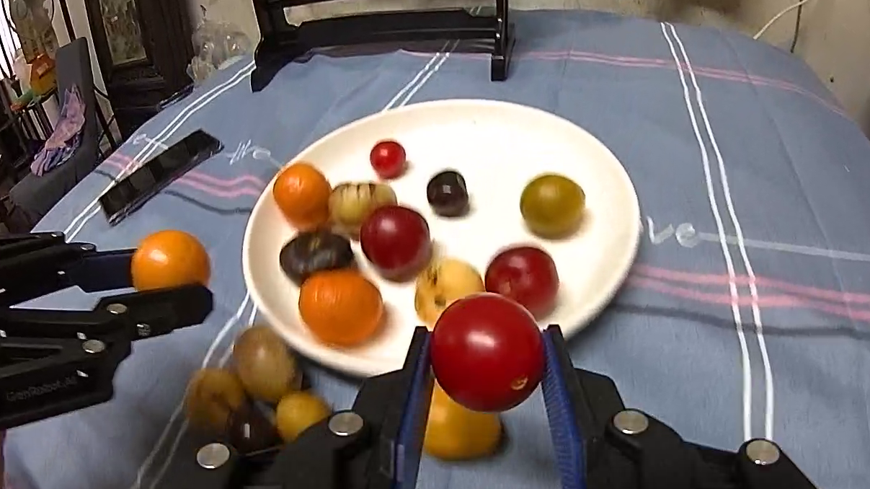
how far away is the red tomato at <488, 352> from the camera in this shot 10.4cm
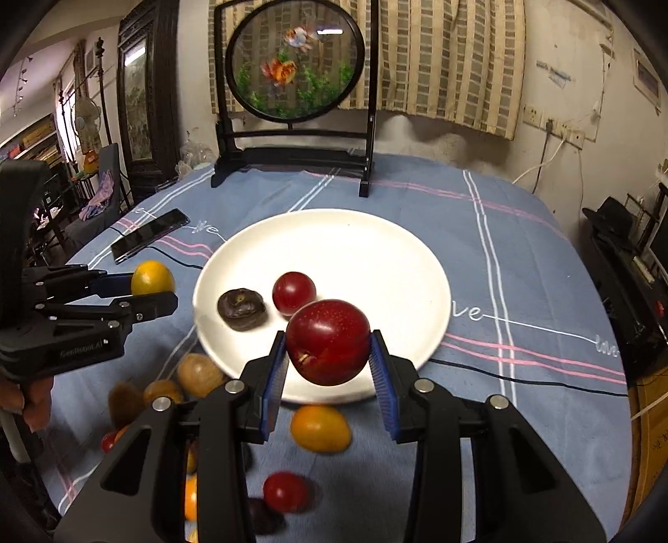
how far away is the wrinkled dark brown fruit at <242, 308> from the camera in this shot 22.3cm
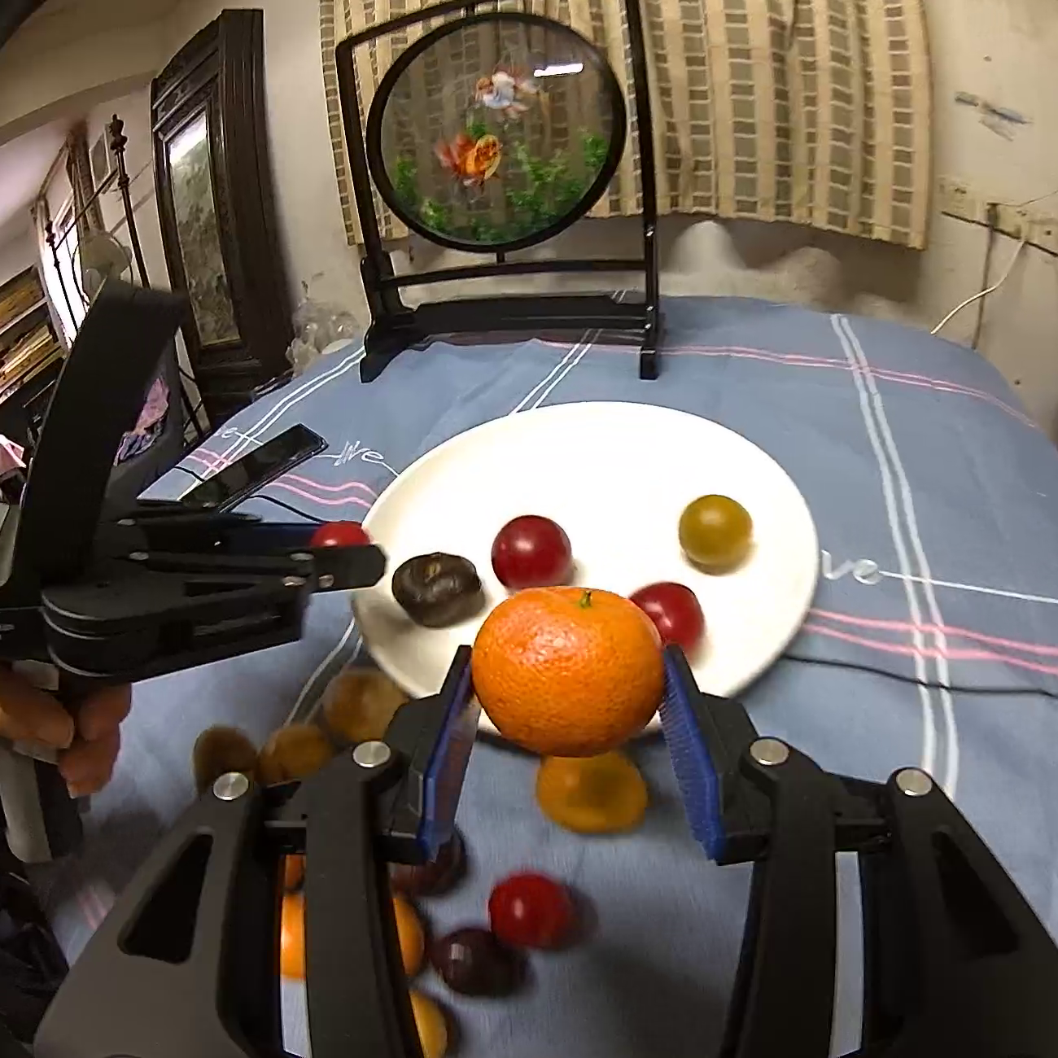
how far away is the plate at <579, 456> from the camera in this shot 35.3cm
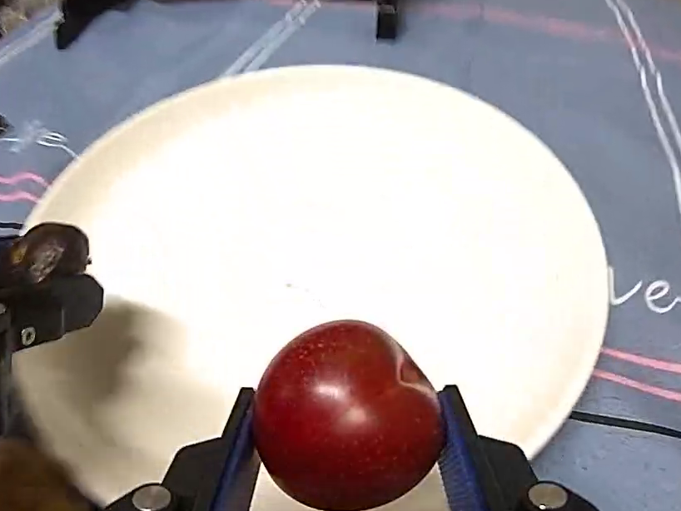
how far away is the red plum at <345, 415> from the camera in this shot 9.1cm
